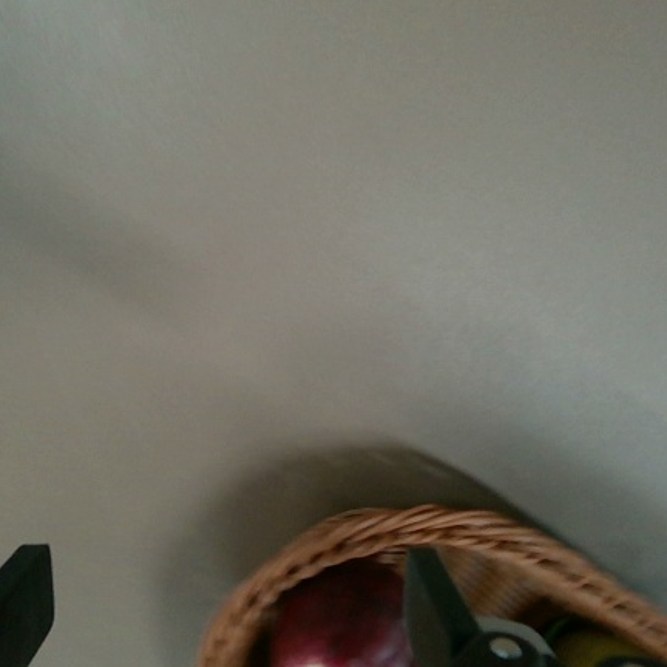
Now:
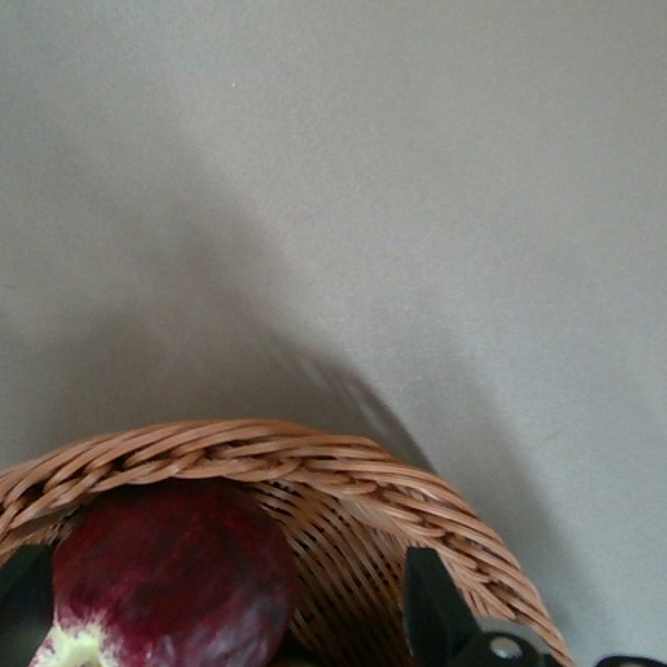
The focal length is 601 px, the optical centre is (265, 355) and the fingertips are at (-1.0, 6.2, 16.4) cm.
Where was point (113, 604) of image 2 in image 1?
[319, 651]
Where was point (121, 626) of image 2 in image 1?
[328, 661]
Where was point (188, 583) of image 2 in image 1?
[354, 626]
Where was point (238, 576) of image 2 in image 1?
[380, 613]
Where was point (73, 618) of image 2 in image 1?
[298, 665]
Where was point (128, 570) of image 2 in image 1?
[320, 628]
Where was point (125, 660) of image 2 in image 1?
out of view
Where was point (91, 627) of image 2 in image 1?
out of view
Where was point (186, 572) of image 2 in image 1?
[351, 620]
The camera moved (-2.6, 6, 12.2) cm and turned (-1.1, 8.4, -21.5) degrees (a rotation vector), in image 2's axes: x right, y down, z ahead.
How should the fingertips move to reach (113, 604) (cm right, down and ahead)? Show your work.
Same point in image 1: (319, 651)
Lens distortion: small, but the point shifts too little to triangulate reliably
Estimated depth: about 17.1 cm
Right of the camera = (x - centre x) * depth / focal length = (113 - 265) * 17.1 / 601 = -4.3 cm
Down from the camera = (y - centre y) * depth / focal length = (604 - 355) * 17.1 / 601 = 7.1 cm
Offset = (right, down, depth) - fingertips = (-4.3, 7.1, 17.1) - (-1.0, 6.2, 16.4) = (-3.3, 0.9, 0.7) cm
Between the fingers? maybe
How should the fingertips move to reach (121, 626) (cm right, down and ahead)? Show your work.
Same point in image 1: (328, 661)
Lens distortion: small
Corrected for the turn = (328, 661) rotated by (1.1, -8.4, 21.5) degrees = (127, 635)
Shift in y = 635 - 626 = 9 px, too small to triangulate
Estimated depth: about 16.9 cm
Right of the camera = (x - centre x) * depth / focal length = (121 - 265) * 16.9 / 601 = -4.0 cm
Down from the camera = (y - centre y) * depth / focal length = (626 - 355) * 16.9 / 601 = 7.6 cm
Offset = (right, down, depth) - fingertips = (-4.0, 7.6, 16.9) - (-1.0, 6.2, 16.4) = (-3.0, 1.4, 0.5) cm
Between the fingers? maybe
